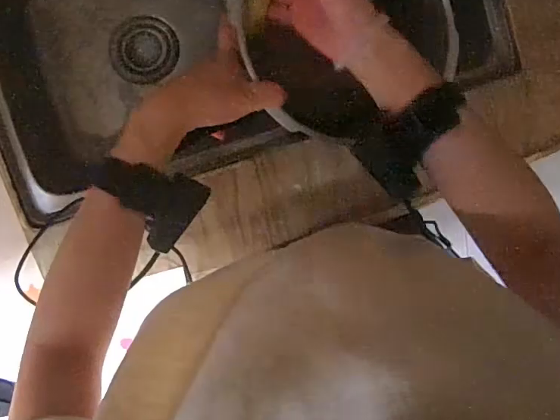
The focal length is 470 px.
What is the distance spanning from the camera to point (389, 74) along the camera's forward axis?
35.7cm

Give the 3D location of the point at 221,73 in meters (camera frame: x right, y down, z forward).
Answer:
(-0.048, -0.115, 0.382)

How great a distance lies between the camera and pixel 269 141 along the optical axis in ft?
1.816

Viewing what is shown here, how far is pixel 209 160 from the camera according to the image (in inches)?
21.47

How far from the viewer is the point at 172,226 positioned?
399 mm

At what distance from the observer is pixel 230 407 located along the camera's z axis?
8.62 inches

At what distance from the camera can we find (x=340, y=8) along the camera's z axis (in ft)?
1.165

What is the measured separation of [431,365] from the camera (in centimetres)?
20.9

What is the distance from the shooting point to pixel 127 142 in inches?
13.95

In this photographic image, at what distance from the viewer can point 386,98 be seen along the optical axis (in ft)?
1.189
